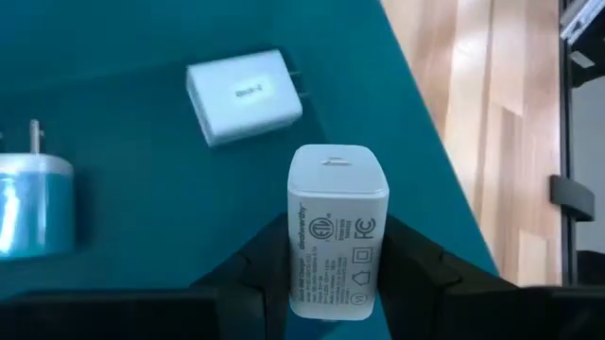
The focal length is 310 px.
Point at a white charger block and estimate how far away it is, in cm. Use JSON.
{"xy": [337, 227], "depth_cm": 7.8}
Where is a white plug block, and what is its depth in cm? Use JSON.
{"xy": [244, 97], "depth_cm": 14.4}
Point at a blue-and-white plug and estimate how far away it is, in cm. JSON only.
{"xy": [34, 204], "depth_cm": 10.2}
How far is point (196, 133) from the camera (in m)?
0.157
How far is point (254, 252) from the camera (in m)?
0.074
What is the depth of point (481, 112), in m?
0.261
